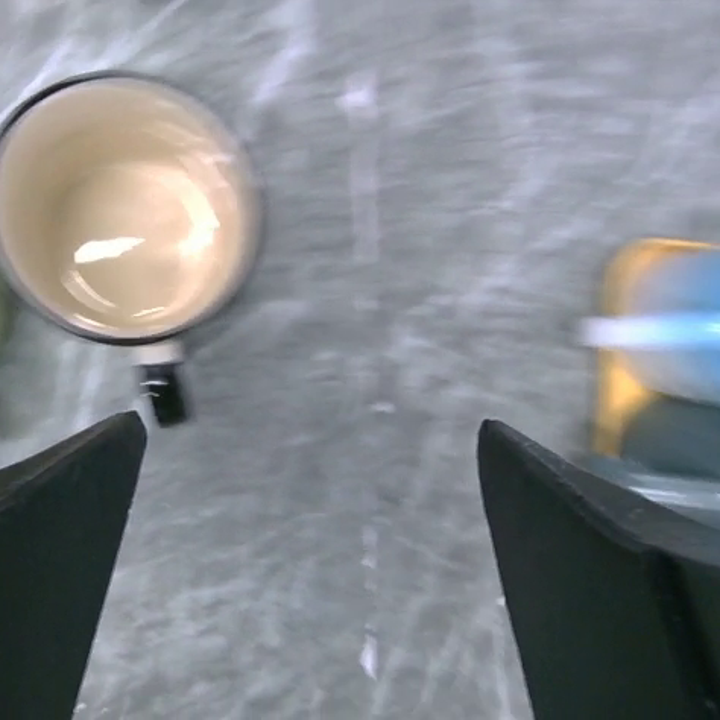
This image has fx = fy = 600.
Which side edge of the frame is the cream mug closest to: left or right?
Left.
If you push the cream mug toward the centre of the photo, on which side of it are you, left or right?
Left.
